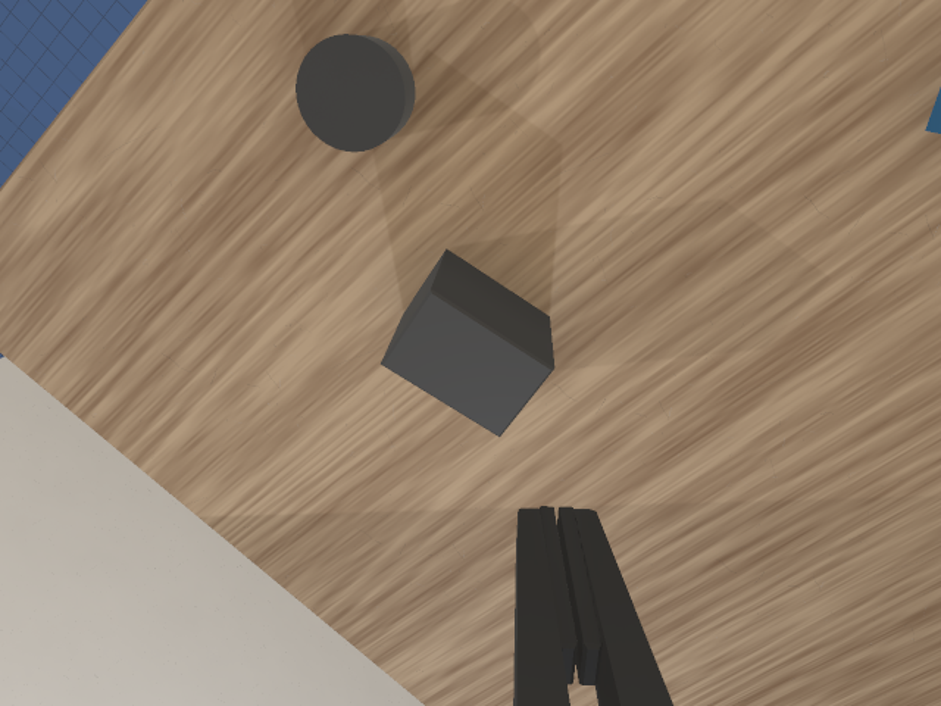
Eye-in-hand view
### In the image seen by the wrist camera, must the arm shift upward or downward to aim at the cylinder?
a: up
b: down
a

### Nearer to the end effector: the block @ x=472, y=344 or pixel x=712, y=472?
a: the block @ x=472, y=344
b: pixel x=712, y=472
a

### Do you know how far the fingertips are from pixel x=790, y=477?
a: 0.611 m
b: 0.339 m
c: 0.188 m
b

